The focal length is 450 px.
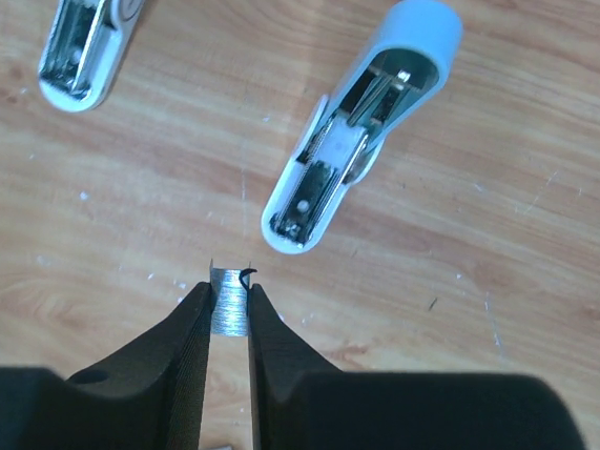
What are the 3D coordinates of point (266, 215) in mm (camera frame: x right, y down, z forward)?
(-15, -4, 197)

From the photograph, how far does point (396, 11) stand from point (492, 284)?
13.8 centimetres

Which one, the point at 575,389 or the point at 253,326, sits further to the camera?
the point at 575,389

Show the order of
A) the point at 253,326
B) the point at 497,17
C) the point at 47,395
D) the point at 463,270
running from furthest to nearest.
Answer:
the point at 463,270 > the point at 497,17 > the point at 253,326 > the point at 47,395

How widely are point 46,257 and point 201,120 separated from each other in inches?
3.91

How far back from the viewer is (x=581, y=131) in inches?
7.75

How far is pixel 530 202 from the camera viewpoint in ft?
0.669

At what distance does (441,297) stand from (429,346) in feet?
0.085

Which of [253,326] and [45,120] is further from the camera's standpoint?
[45,120]

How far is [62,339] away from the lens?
0.701 ft

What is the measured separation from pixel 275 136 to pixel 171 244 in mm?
68

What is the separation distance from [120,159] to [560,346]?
219 mm

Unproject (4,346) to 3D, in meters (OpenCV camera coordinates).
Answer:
(-0.151, 0.062, 0.214)

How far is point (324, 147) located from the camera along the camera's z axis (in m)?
0.174

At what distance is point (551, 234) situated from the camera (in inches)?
8.21

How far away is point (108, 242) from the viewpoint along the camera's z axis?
20.1 centimetres

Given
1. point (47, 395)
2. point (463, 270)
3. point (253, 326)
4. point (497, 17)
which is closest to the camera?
point (47, 395)

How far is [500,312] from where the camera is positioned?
218 millimetres

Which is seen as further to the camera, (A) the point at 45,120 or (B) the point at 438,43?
(A) the point at 45,120

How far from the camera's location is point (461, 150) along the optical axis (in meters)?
0.197

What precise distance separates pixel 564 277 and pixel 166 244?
0.588 ft

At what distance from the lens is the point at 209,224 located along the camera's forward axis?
201 mm

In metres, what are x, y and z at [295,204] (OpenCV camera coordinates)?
(-0.002, -0.008, 0.189)
